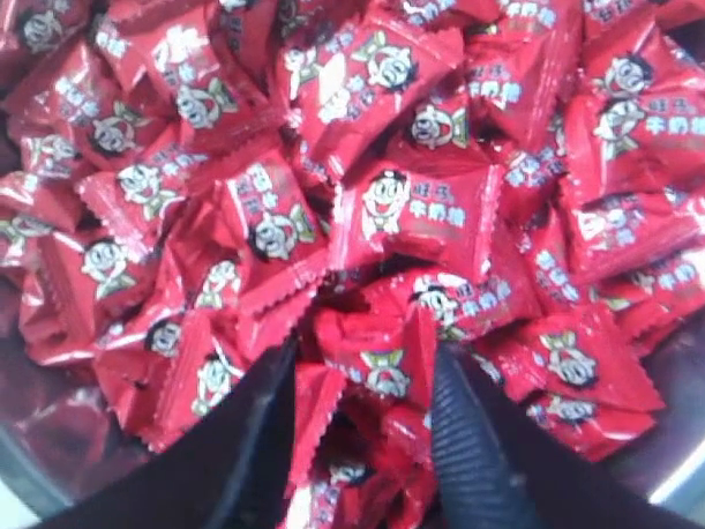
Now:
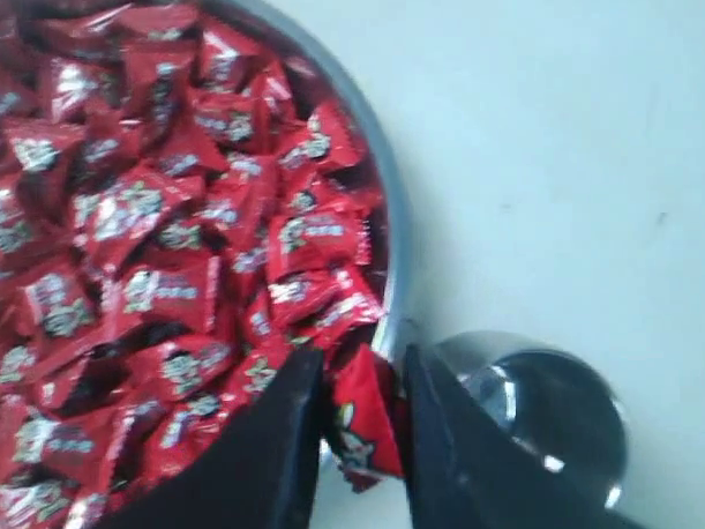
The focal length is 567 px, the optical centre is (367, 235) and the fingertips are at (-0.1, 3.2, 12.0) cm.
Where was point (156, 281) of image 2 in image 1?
[408, 192]
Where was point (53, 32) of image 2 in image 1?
out of view
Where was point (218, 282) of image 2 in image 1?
[497, 204]
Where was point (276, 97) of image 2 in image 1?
out of view
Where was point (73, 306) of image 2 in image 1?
[290, 217]
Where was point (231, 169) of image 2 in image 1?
[508, 16]
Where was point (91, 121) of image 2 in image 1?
out of view
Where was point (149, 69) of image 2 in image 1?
out of view
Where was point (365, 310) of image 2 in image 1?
out of view
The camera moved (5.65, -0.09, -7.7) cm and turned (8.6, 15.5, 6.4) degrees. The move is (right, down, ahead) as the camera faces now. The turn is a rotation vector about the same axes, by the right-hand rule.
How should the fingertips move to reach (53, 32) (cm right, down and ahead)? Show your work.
Match in image 1: out of view, so can't triangulate
Depth by eye ≈ 22.9 cm
Right of the camera ≈ -12.5 cm
Down from the camera ≈ -8.1 cm
Offset = (right, down, depth) − fingertips = (-12.5, -8.1, 22.9) − (-0.1, 3.2, 12.0) = (-12.4, -11.3, 10.9) cm
Between the fingers? no
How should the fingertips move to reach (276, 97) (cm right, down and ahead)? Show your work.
Match in image 1: out of view, so can't triangulate
Depth by eye ≈ 24.3 cm
Right of the camera = (x − centre x) × depth / focal length = (276 − 367) × 24.3 / 567 = -3.9 cm
Down from the camera = (y − centre y) × depth / focal length = (97 − 235) × 24.3 / 567 = -5.9 cm
Offset = (right, down, depth) − fingertips = (-3.9, -5.9, 24.3) − (-0.1, 3.2, 12.0) = (-3.8, -9.1, 12.3) cm
Between the fingers? no
